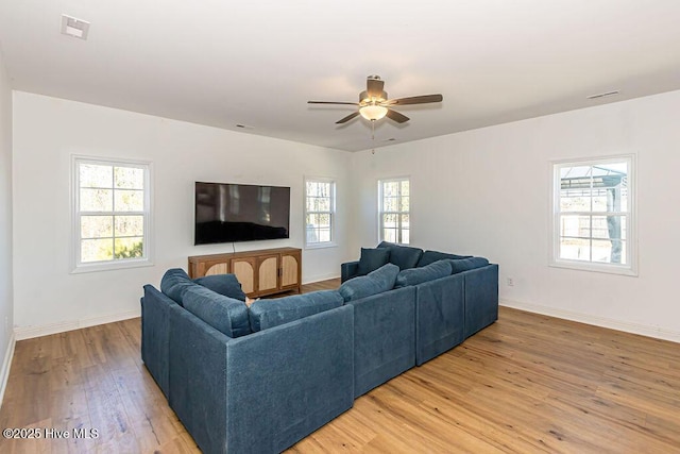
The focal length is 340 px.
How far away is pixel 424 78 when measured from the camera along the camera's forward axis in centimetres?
328

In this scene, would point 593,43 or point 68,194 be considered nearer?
point 593,43

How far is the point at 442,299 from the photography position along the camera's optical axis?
333 cm

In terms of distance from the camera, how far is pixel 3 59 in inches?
114

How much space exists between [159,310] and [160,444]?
2.94ft

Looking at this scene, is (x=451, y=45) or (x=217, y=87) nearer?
(x=451, y=45)

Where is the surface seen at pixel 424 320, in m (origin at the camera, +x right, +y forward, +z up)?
(0.78, 3.12, -0.86)

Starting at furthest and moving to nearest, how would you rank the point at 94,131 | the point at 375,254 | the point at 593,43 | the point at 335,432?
the point at 375,254
the point at 94,131
the point at 593,43
the point at 335,432

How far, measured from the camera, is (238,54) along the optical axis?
9.21ft

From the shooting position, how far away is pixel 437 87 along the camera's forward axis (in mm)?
3537

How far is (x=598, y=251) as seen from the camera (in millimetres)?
4316

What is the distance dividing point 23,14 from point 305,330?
2.77 metres

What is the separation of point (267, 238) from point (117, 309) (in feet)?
7.70

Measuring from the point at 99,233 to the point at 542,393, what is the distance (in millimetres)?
5082

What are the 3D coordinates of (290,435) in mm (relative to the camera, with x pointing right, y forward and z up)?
(-296, 2031, -1246)

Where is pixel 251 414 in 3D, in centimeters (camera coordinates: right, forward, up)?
(-48, 183, -101)

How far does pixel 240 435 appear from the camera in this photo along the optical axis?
1.79 m

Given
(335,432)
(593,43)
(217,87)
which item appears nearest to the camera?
(335,432)

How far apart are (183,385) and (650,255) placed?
193 inches

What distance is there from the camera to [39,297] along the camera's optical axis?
388cm

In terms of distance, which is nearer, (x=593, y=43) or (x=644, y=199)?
(x=593, y=43)

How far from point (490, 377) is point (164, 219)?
4445 millimetres

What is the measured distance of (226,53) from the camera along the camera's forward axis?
279cm
